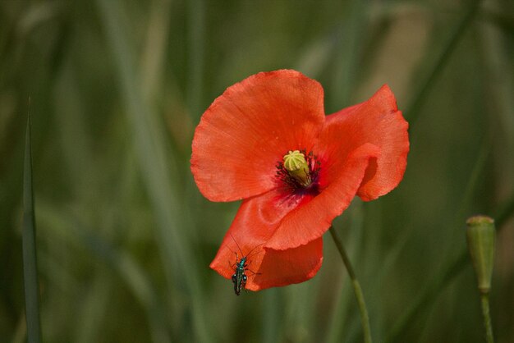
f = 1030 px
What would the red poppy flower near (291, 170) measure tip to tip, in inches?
2.4
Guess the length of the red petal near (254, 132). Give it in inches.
1.5
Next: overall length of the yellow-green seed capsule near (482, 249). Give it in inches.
0.6
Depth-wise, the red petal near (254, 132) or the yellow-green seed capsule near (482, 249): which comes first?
yellow-green seed capsule
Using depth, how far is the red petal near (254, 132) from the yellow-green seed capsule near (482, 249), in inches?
2.6
